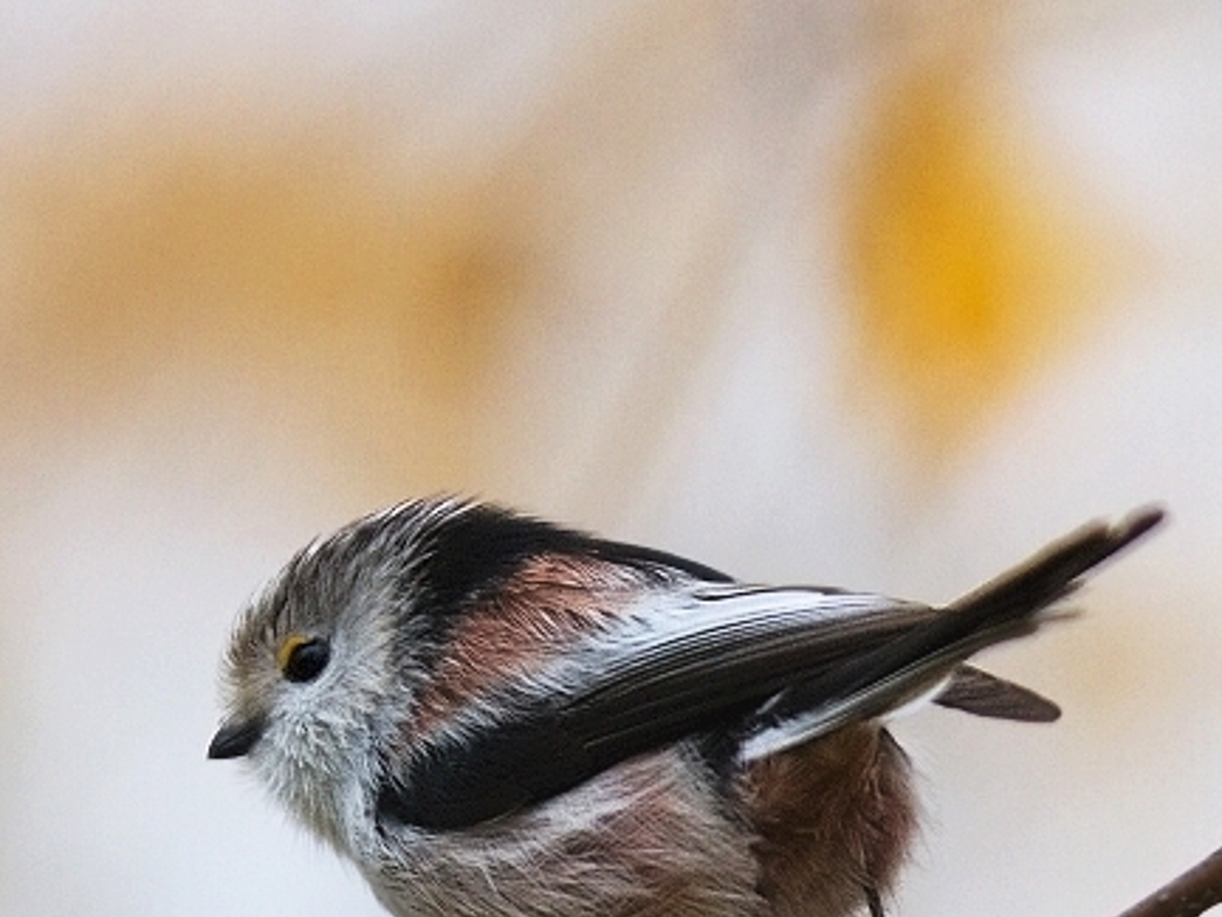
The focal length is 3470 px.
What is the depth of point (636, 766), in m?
0.31
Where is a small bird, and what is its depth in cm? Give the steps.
Position in the image: (616, 751)
Edge pixels: (227, 718), (1056, 718)
Size in pixels = 1056 - 227 = 829 px
Actual size ~ 7.6 cm
Depth = focal length * actual size / size in pixels = 3470 * 7.6 / 829 = 31.8 cm
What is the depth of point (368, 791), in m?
0.33
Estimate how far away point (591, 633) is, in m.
0.33
